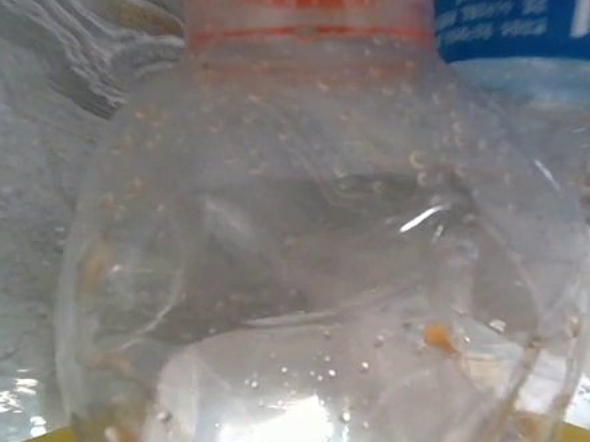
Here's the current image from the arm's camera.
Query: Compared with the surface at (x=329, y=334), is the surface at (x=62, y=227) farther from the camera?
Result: yes
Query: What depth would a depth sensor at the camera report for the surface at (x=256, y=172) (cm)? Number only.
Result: 7.2
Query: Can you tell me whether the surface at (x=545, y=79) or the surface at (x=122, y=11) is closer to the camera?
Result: surface at (x=545, y=79)
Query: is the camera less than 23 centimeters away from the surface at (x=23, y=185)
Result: yes
